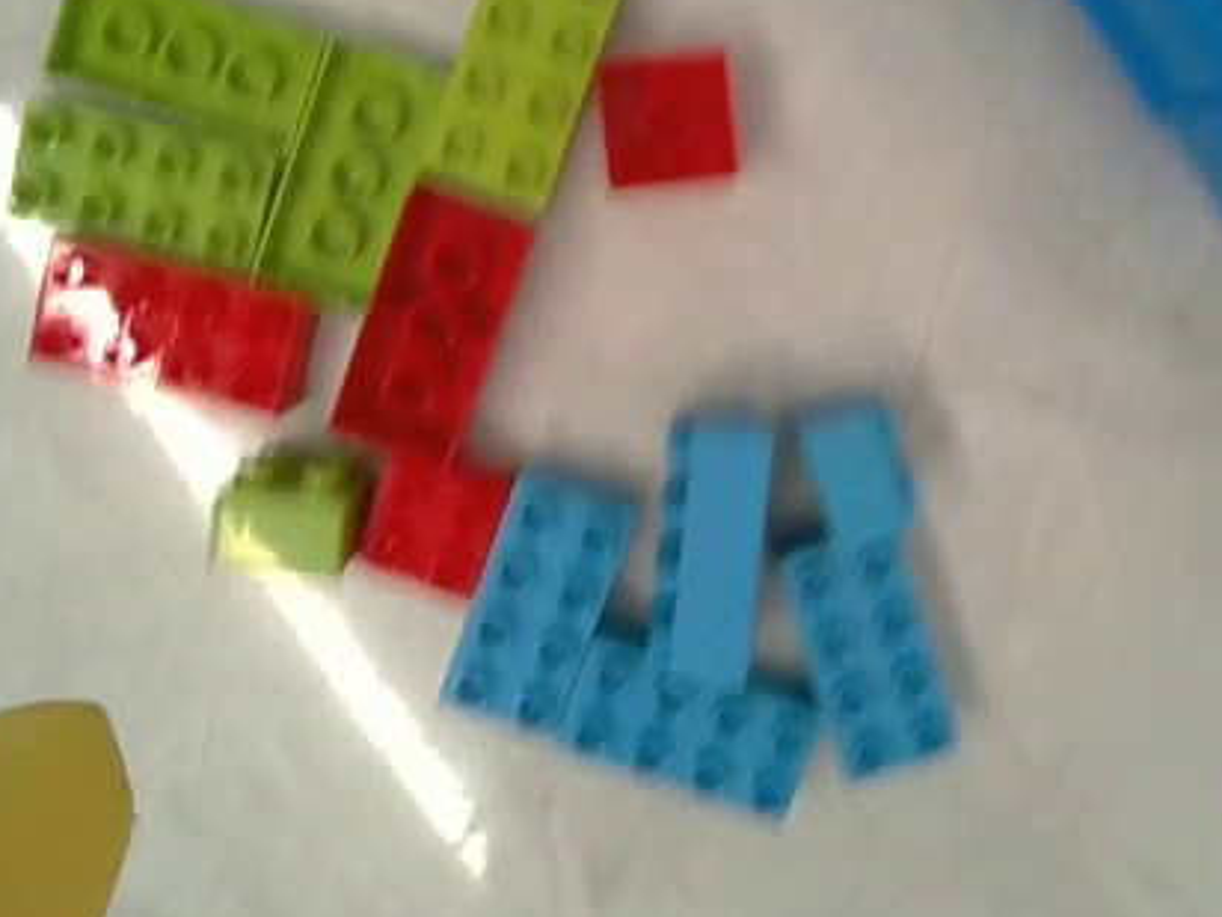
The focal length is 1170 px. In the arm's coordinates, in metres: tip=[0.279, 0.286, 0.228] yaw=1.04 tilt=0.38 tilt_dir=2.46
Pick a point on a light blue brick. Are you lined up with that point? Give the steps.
Light blue brick: at (567, 529)
Going straight down, the gripper lands at: (624, 387)
Error right in the image ≈ -0.014 m
Error up in the image ≈ -0.033 m
Image right, in the arm's axes = (cos(yaw), sin(yaw)) = (cos(1.04), sin(1.04)) = (0.506, 0.862)
Image up, in the arm's axes = (-sin(yaw), cos(yaw)) = (-0.862, 0.506)
Move = error right × image right + error up × image up = -0.014 × (0.506, 0.862) + (-0.033) × (-0.862, 0.506) = (0.021, -0.029) m
New position = tip + move = (0.279, 0.286) + (0.021, -0.029) = (0.300, 0.257) m
Length of the move = √(0.021² + (-0.029)²) = 0.036 m
Lined up (within 0.02 m)? 0.036 ≥ 0.02, so no
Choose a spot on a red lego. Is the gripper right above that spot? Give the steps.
Red lego: at (120, 313)
Going straight down, the gripper lands at: (624, 387)
Error right in the image ≈ -0.123 m
Error up in the image ≈ 0.023 m
Image right, in the arm's axes = (cos(yaw), sin(yaw)) = (cos(1.04), sin(1.04)) = (0.506, 0.862)
Image up, in the arm's axes = (-sin(yaw), cos(yaw)) = (-0.862, 0.506)
Move = error right × image right + error up × image up = -0.123 × (0.506, 0.862) + 0.023 × (-0.862, 0.506) = (-0.082, -0.094) m
New position = tip + move = (0.279, 0.286) + (-0.082, -0.094) = (0.197, 0.192) m
Length of the move = √((-0.082)² + (-0.094)²) = 0.125 m
Lined up (within 0.02 m)? 0.125 ≥ 0.02, so no
